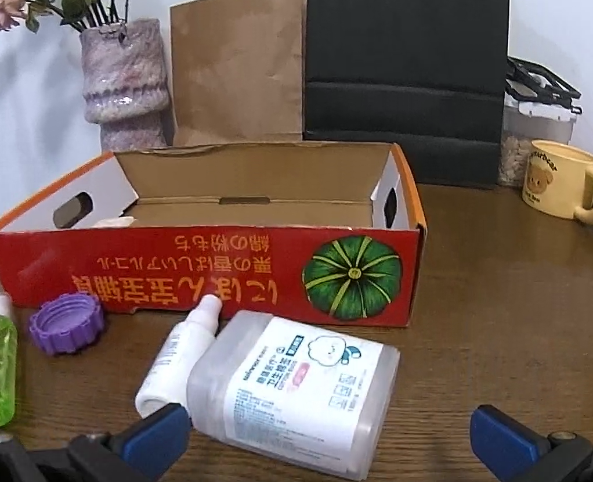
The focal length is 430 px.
**Question:** Check which of the spot at (95,255) and the spot at (477,33) is farther from the camera.
[A] the spot at (477,33)
[B] the spot at (95,255)
**Answer:** A

**Question:** If I'm looking through this camera, how far away is the spot at (154,100)?
[A] 376 millimeters
[B] 921 millimeters
[C] 240 millimeters
[D] 589 millimeters
**Answer:** D

**Question:** Judging from the image, how far is the spot at (510,92) from the spot at (95,255)?
[A] 496 millimeters
[B] 978 millimeters
**Answer:** A

